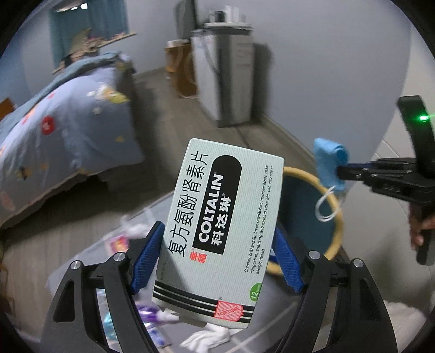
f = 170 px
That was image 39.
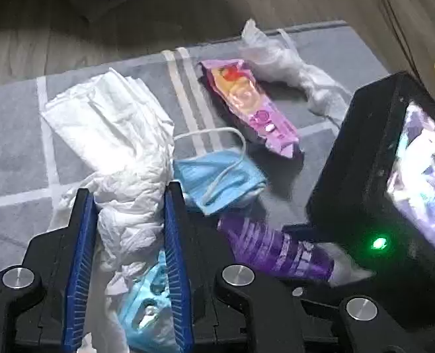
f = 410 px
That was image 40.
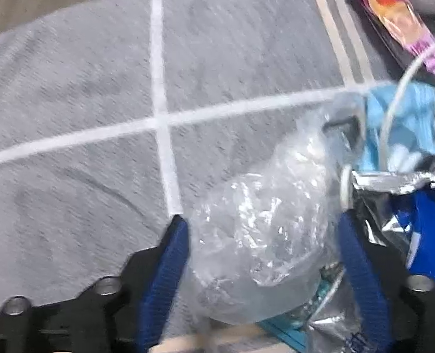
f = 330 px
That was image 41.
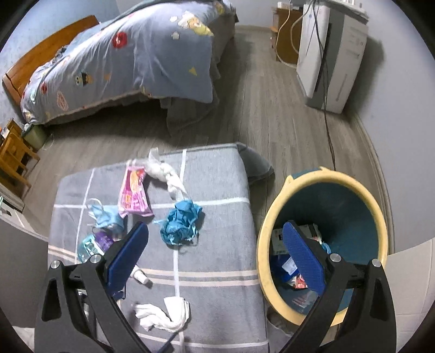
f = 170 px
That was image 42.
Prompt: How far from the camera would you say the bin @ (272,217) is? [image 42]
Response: 0.22 m

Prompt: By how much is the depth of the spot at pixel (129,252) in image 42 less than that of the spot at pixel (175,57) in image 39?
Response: 1.00 m

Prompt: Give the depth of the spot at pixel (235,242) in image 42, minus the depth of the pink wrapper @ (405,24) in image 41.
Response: 0.06 m

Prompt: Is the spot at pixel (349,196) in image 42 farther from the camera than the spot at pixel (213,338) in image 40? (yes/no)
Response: yes

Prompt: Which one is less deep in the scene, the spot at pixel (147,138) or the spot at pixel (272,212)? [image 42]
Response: the spot at pixel (272,212)

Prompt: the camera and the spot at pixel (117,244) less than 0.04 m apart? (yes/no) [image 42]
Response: no

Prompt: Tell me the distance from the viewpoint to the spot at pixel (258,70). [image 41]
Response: 0.19 m

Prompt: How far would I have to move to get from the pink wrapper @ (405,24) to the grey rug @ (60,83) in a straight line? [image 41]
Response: 0.23 m

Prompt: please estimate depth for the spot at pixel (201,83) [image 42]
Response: 0.48 m

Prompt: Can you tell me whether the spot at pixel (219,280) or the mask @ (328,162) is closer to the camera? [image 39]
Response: the spot at pixel (219,280)

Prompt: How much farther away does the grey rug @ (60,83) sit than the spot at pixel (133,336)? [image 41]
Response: 0.12 m

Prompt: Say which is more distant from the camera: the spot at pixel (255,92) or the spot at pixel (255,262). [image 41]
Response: the spot at pixel (255,92)

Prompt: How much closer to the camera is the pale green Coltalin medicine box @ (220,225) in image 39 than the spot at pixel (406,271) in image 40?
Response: 0.04 m

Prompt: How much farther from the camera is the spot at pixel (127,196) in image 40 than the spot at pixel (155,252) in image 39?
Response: 0.03 m

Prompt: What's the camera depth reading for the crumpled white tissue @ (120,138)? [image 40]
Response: 0.13 m

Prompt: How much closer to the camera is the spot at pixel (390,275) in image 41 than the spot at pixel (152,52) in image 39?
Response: 2.03 m

